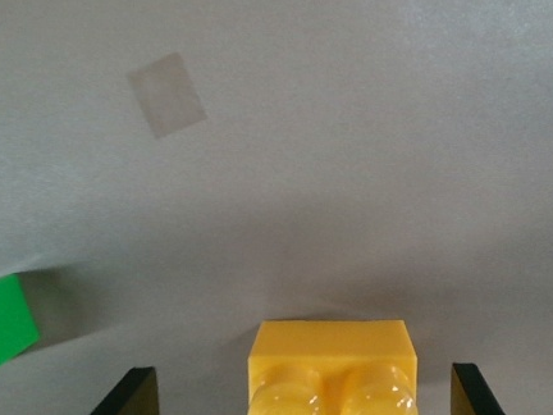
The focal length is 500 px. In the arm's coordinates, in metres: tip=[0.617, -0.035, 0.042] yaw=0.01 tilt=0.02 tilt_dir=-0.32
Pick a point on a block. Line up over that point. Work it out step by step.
Block: at (324, 377)
Where the gripper would land: (309, 343)
Gap right in the image ≈ 0.005 m
Gap up in the image ≈ -0.010 m
Image right, in the arm's axes = (cos(yaw), sin(yaw)) = (cos(0.01), sin(0.01)) = (1.000, 0.010)
Image up, in the arm's axes = (-sin(yaw), cos(yaw)) = (-0.010, 1.000)
Move = gap right × image right + gap up × image up = 0.005 × (1.000, 0.010) + (-0.010) × (-0.010, 1.000) = (0.005, -0.010) m
New position = tip + move = (0.617, -0.035) + (0.005, -0.010) = (0.622, -0.045) m
Distance to move = √(0.005² + (-0.010)²) = 0.011 m
Lined up already (within 0.02 m)? 0.011 < 0.02, so yes
